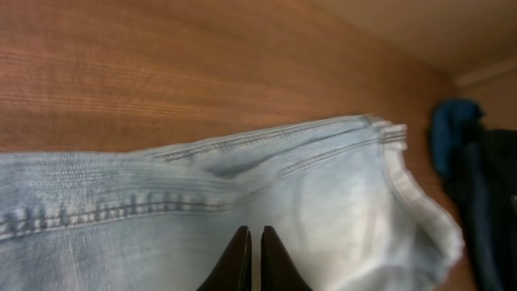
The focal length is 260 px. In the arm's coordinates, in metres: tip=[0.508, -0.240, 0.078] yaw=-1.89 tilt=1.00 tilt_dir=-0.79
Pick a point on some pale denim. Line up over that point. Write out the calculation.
Pale denim: at (121, 221)
Where the gripper would land: (175, 243)
Error right in the picture ≈ -0.032 m
Error up in the picture ≈ 0.011 m
Picture right, in the arm's axes = (cos(yaw), sin(yaw)) = (cos(-1.89), sin(-1.89)) = (-0.314, -0.949)
Picture up, in the arm's axes = (-sin(yaw), cos(yaw)) = (0.949, -0.314)
Move = error right · picture right + error up · picture up = -0.032 · (-0.314, -0.949) + 0.011 · (0.949, -0.314) = (0.020, 0.027) m
Goal = tip + move = (0.508, -0.240) + (0.020, 0.027) = (0.528, -0.213) m
Length of the move = √(0.020² + 0.027²) = 0.034 m
Lined up before moving (within 0.02 m)? 0.034 ≥ 0.02, so no
